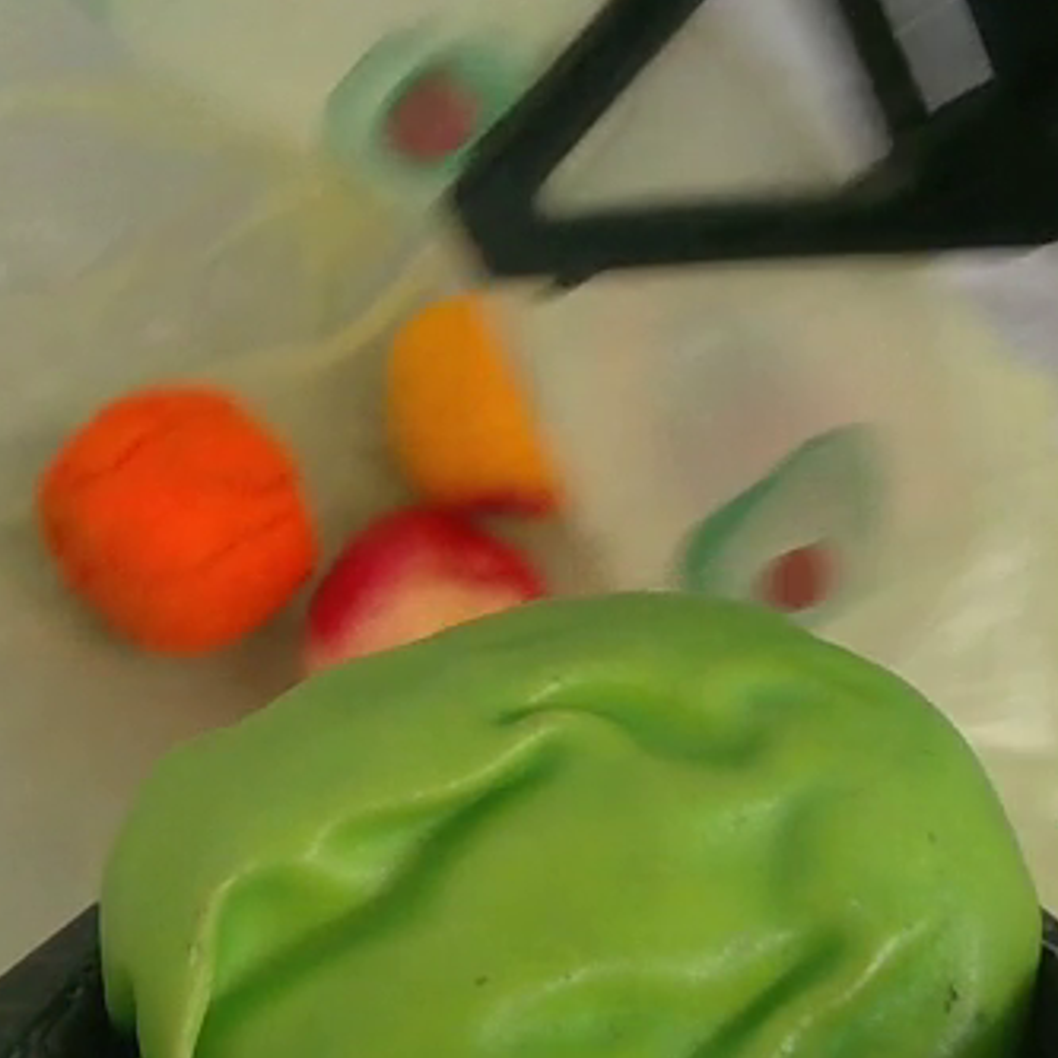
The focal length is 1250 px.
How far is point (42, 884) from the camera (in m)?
0.27
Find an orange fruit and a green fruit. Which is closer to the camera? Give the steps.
Orange fruit: pixel (459, 414), depth: about 31.1 cm
Green fruit: pixel (586, 945), depth: about 7.3 cm
Comparison: 7.3 < 31.1
Closer to the camera: green fruit
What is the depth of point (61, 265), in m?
0.35
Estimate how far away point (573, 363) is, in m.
0.20
